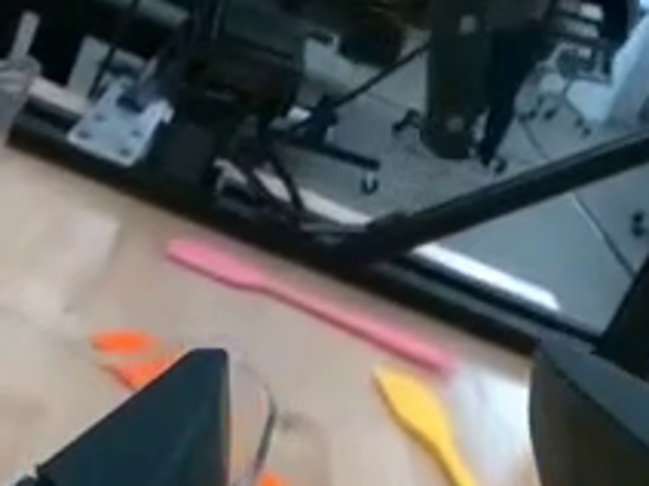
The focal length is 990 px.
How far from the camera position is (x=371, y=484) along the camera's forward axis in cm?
49.5

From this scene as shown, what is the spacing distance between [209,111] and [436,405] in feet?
0.87

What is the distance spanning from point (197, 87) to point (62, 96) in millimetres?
173

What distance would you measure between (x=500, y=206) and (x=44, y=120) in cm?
33.6

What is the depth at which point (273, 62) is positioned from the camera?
0.68m

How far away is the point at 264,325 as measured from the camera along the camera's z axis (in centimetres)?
60.0

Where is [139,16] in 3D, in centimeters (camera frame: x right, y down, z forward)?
(-19.1, -23.2, 100.1)

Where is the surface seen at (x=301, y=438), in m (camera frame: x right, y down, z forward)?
(-0.012, 0.098, 0.505)

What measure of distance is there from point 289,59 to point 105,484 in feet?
2.03

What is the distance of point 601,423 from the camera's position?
88mm

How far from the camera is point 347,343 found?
62.7 centimetres

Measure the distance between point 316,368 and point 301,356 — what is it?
0.01m

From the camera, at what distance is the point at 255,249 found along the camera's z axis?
2.316 ft

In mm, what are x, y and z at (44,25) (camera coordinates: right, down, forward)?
(-295, -228, 1022)

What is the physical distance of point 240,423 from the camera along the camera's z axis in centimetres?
49.2

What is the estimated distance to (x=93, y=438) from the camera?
0.269 ft

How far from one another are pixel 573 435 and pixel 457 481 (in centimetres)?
44.7

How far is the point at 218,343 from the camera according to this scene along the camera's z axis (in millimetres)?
555
